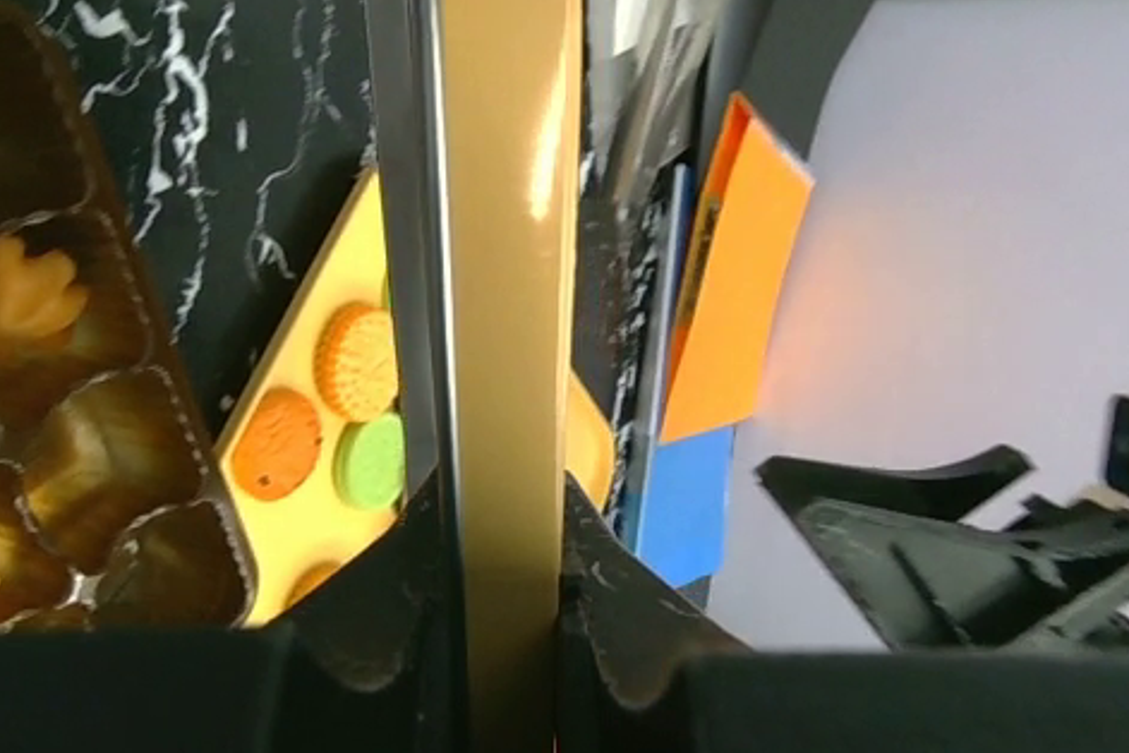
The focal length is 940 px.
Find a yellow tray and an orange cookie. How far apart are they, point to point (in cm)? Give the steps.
Yellow tray: pixel (308, 535), depth ≈ 37.7 cm
Orange cookie: pixel (274, 454), depth ≈ 34.8 cm
Difference in the image plane ≈ 3.7 cm
Depth difference = 37.7 - 34.8 = 2.9 cm
Distance = √(difference in the image plane² + depth difference²) = √(3.7² + 2.9²) = 4.7 cm
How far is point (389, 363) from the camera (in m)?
0.392
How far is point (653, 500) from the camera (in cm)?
67.2
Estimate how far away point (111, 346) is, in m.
0.236
